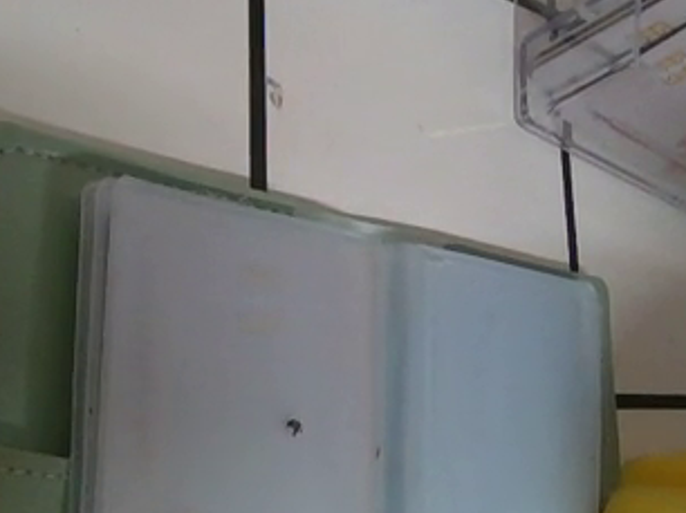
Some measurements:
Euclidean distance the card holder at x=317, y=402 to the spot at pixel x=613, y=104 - 11.8cm
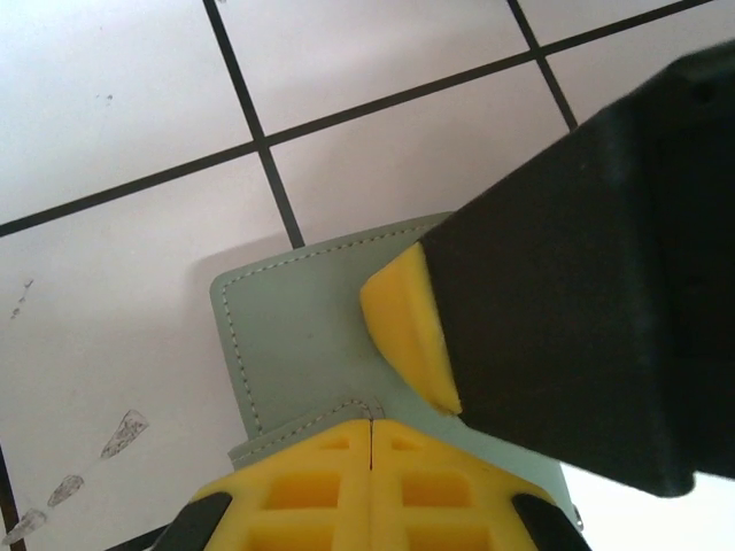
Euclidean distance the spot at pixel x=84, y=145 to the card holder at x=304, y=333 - 9.6cm
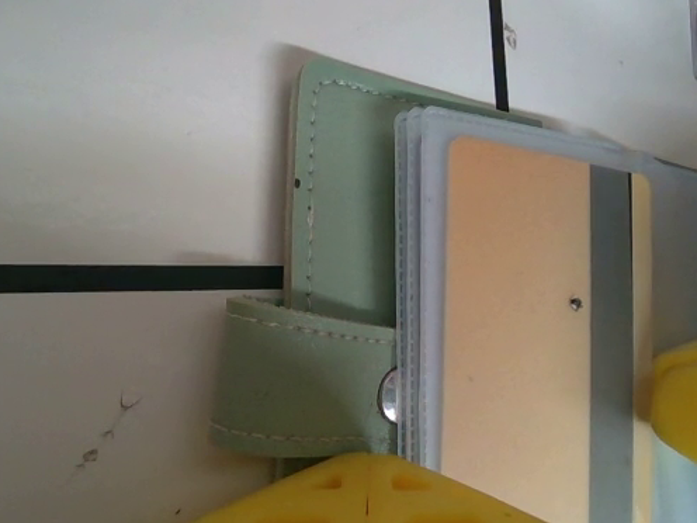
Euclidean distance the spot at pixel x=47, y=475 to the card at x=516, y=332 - 7.9cm
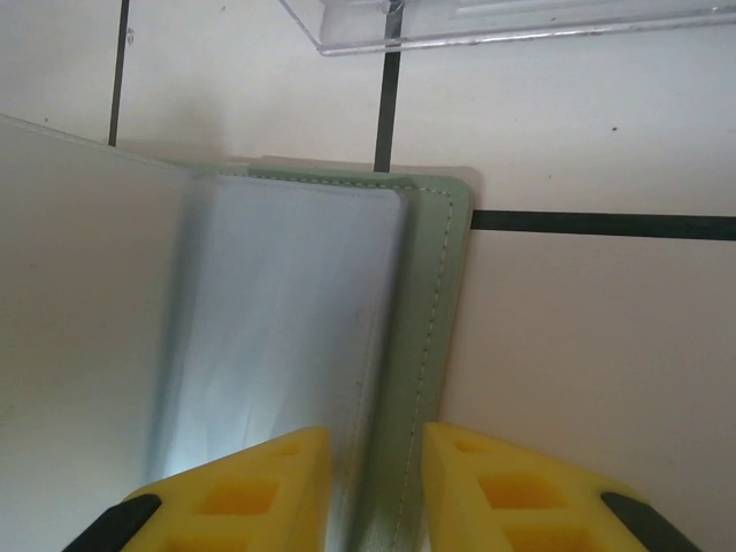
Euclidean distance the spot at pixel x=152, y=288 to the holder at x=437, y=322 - 6.9cm
